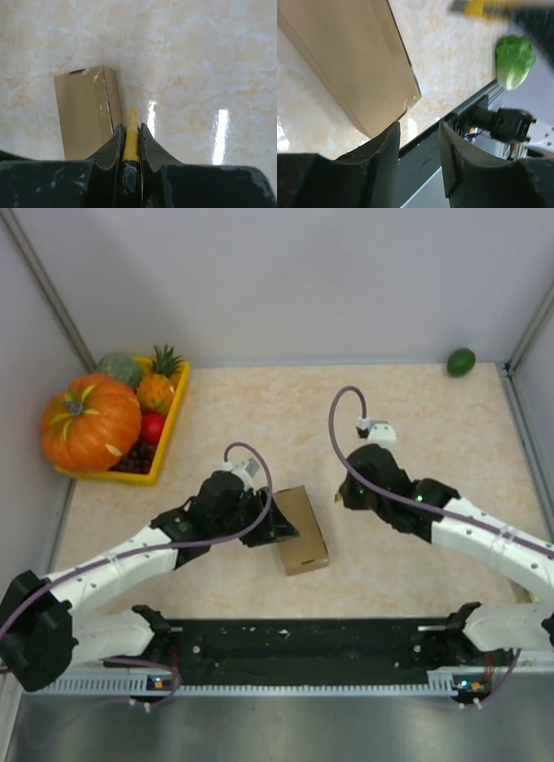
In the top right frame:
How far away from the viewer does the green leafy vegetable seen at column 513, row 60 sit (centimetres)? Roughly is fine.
approximately 50 cm
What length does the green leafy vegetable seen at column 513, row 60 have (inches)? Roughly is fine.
approximately 7 in
